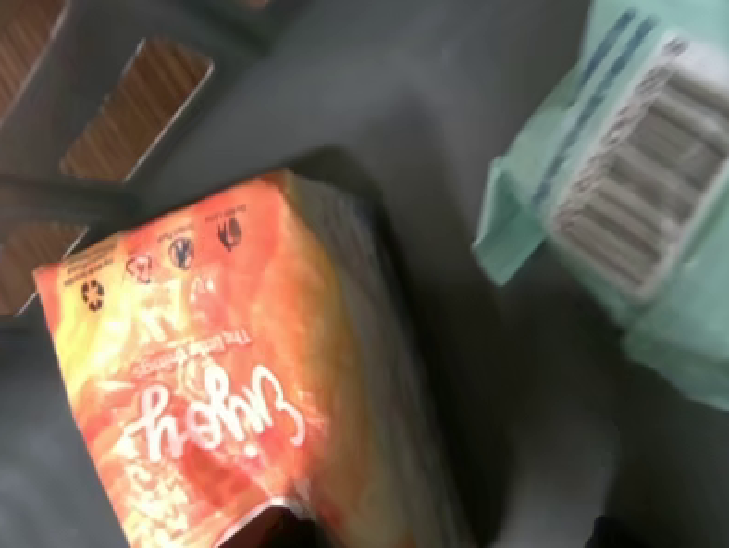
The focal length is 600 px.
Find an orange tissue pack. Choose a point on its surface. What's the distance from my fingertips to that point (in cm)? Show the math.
Where the fingertips would meet: pixel (438, 544), depth ≈ 9.5 cm
Orange tissue pack: pixel (239, 365), depth ≈ 8.6 cm
Ahead = object depth − fingertip depth = 8.6 − 9.5 = -0.9 cm
Right of the fingertips ≈ -2.8 cm
Down from the fingertips ≈ -2.9 cm
Distance = √(ahead² + right² + down²) = √((-0.9)² + (-2.8)² + (-2.9)²) = 4.1 cm
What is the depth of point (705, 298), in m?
0.08
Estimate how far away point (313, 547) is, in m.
0.09
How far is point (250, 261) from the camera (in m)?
0.09
